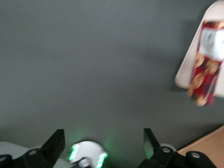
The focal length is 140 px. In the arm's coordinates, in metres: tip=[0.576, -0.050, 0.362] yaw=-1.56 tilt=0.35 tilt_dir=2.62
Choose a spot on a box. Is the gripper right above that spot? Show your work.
Box: at (206, 63)
Where the gripper would land: (126, 55)
Gap right in the picture ≈ 0.227 m
Gap up in the picture ≈ 0.006 m, after correcting for the viewing angle (in raw pixels, the point is below the landing spot)
Picture right, in the arm's axes = (cos(yaw), sin(yaw)) = (cos(-1.56), sin(-1.56)) = (0.011, -1.000)
Picture up, in the arm's axes = (-sin(yaw), cos(yaw)) = (1.000, 0.011)
Move = gap right × picture right + gap up × picture up = 0.227 × (0.011, -1.000) + 0.006 × (1.000, 0.011) = (0.008, -0.227) m
Target = tip + move = (0.576, -0.050) + (0.008, -0.227) = (0.584, -0.277) m
Length of the move = √(0.008² + (-0.227)²) = 0.227 m
Lined up (within 0.02 m)? 0.227 ≥ 0.02, so no
